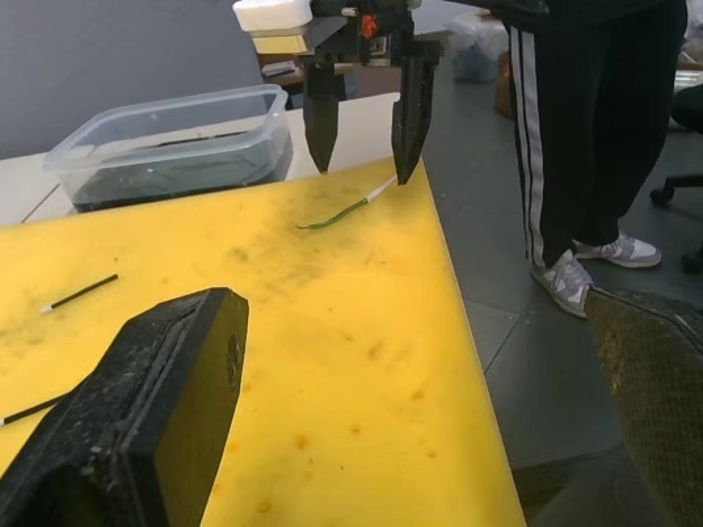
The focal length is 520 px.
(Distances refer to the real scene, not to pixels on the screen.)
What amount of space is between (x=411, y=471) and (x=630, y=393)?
0.398ft

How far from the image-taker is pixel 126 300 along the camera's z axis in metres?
0.30

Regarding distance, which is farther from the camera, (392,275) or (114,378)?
(392,275)

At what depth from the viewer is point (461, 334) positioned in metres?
0.24

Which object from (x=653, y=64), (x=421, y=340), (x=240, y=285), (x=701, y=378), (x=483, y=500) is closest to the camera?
(x=701, y=378)

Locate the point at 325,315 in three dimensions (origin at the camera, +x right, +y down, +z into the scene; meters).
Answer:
(-0.013, 0.026, 0.268)

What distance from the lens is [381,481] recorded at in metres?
0.19

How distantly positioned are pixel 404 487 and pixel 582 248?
119.3 centimetres

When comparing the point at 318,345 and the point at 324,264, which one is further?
the point at 324,264

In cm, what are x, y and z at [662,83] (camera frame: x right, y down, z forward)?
(58.7, -34.0, 95.8)

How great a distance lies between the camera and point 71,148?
17.29 inches

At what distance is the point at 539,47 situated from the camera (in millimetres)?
893

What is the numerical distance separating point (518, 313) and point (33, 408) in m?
1.09

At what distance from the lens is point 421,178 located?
14.61 inches

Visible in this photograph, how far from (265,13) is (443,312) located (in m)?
0.16

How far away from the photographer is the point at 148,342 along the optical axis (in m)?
0.07

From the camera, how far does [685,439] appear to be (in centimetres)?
6.9

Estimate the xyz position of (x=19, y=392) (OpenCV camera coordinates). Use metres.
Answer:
(-0.159, 0.062, 0.253)

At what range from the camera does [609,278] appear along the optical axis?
4.044ft

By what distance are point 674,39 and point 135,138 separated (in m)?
0.94

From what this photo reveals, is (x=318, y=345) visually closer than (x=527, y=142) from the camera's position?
Yes

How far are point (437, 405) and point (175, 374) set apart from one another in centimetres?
16.2

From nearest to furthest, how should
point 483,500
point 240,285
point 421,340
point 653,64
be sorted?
point 483,500
point 421,340
point 240,285
point 653,64
